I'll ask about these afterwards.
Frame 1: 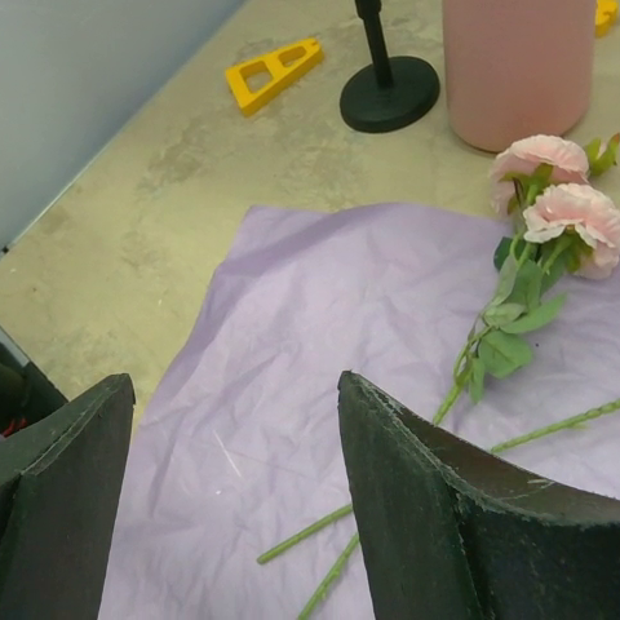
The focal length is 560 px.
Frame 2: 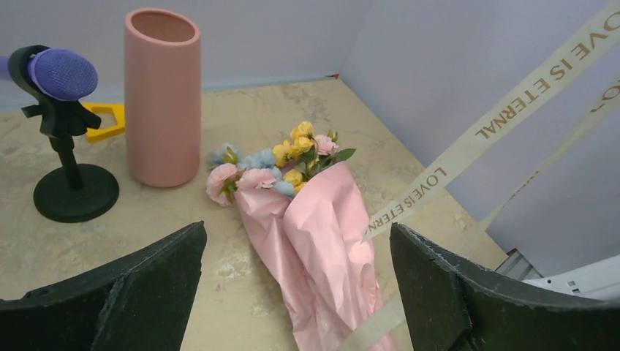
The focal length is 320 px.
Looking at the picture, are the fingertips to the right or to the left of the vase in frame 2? right
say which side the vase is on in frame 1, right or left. right
